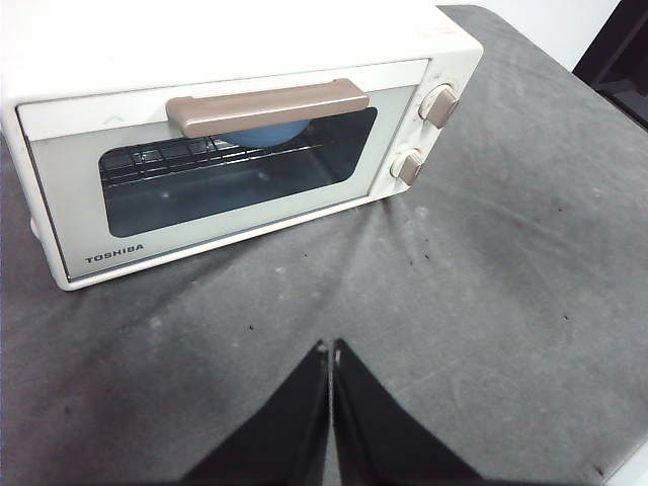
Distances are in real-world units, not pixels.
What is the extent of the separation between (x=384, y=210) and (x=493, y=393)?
232mm

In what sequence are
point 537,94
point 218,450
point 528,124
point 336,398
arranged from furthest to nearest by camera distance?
point 537,94
point 528,124
point 336,398
point 218,450

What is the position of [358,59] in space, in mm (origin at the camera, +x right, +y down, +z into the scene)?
(20, -133, 333)

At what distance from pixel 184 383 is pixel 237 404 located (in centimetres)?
4.4

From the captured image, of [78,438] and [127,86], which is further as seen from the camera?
[78,438]

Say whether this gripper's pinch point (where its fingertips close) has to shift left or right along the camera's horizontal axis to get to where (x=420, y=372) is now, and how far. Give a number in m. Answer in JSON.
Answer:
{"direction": "right", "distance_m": 0.082}

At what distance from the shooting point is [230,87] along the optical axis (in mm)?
286

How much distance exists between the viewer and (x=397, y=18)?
1.274 feet

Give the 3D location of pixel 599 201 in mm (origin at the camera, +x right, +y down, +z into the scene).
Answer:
(397, -62, 685)

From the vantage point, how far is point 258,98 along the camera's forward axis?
0.291m

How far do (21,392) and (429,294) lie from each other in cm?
36.5

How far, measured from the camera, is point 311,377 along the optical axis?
0.096 m

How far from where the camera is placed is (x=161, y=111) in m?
0.275

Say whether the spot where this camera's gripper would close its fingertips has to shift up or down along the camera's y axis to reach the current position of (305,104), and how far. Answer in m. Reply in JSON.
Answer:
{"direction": "up", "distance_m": 0.118}

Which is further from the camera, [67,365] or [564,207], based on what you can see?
[564,207]

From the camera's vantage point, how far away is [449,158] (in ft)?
2.144

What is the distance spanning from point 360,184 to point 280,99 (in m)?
0.197

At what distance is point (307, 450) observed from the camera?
77 millimetres

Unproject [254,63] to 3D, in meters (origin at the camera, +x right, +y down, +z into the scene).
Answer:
(-0.048, -0.113, 0.289)

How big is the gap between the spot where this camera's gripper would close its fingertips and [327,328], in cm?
29.9

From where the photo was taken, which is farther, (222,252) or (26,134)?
(222,252)

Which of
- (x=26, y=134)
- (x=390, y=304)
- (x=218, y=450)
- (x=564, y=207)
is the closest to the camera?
(x=218, y=450)

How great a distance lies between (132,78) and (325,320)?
26.4 cm

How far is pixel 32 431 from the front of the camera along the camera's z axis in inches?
12.40

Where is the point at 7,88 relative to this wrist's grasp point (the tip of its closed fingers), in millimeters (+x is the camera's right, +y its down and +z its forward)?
(-157, -102, 90)

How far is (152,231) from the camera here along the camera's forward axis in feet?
1.181

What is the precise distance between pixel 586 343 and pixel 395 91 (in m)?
0.345
